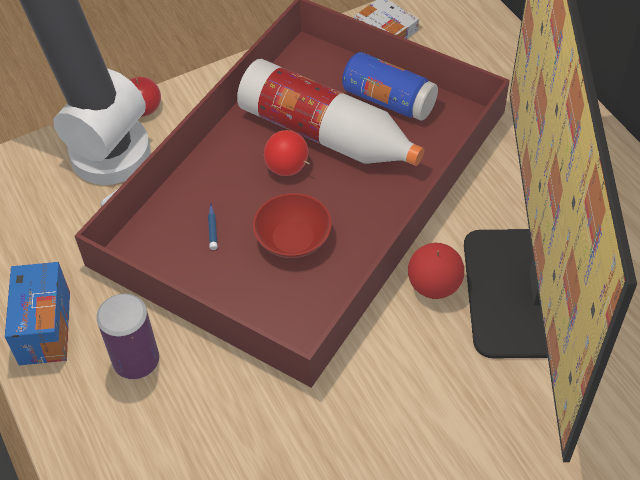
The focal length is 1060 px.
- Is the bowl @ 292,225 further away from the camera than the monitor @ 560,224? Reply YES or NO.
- YES.
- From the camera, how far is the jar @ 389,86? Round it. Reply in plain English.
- Estimated at 1.7 m.
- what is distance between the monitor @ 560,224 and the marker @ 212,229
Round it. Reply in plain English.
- The distance is about 0.6 m.
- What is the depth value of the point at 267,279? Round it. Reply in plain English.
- 1.6 m, roughly.
